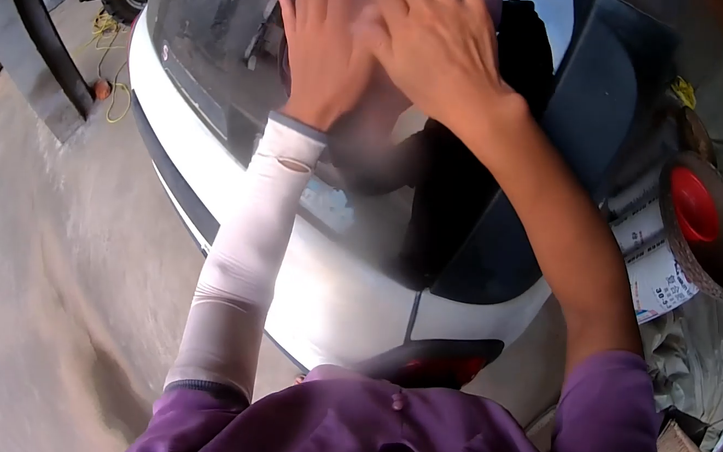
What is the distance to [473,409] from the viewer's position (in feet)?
0.88

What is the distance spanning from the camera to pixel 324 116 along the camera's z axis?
0.29m

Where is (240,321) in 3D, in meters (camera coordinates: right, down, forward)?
(-0.117, 0.095, 0.302)

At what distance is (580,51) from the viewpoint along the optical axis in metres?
0.20

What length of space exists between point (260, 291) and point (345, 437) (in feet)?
0.55

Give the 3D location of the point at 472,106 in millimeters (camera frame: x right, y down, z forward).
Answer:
(80, -84, 219)

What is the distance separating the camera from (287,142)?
11.35 inches

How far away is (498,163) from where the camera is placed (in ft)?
0.75

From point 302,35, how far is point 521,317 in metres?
0.52

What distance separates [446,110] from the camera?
0.755 feet

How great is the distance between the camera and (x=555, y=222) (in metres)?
0.23

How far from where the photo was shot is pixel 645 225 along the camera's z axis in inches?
50.11

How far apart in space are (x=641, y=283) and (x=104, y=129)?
3165 mm

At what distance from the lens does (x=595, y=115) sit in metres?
0.23

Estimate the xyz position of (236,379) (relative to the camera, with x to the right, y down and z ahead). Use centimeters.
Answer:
(-10.4, 13.1, 24.6)
